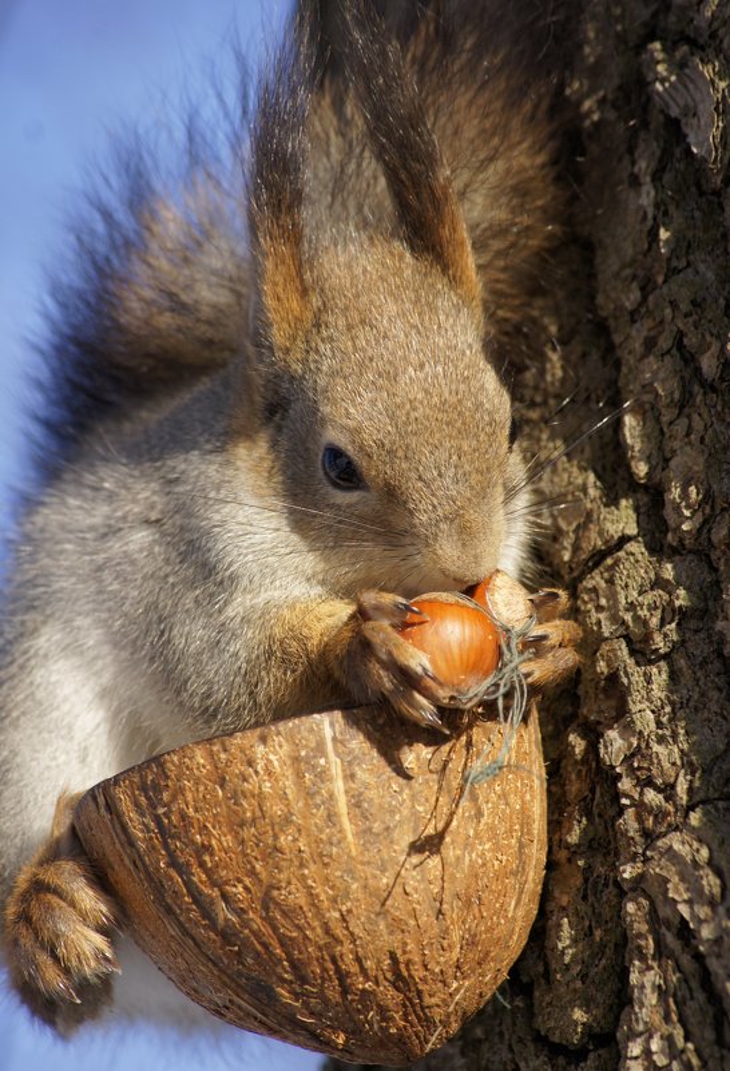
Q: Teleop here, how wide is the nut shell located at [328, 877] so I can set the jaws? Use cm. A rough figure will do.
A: 9 cm.
